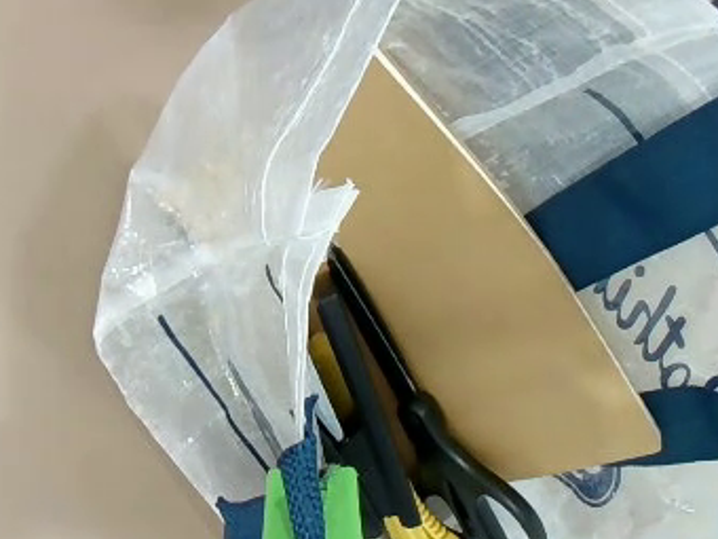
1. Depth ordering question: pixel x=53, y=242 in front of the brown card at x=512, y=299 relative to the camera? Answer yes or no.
No.
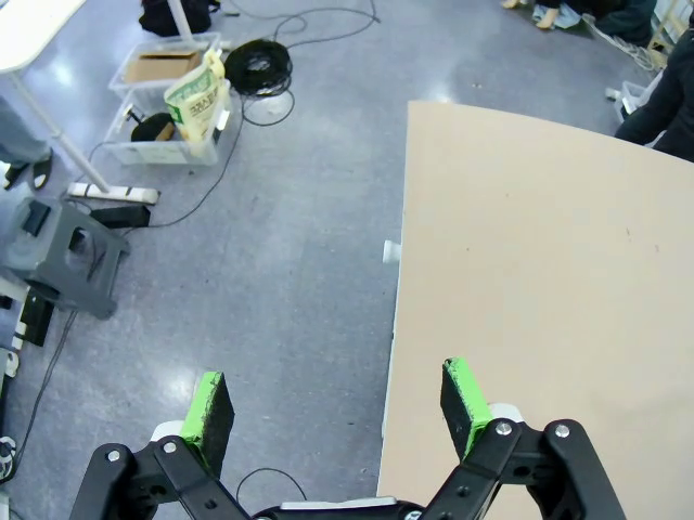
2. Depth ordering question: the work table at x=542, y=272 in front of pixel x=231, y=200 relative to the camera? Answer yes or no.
Yes.
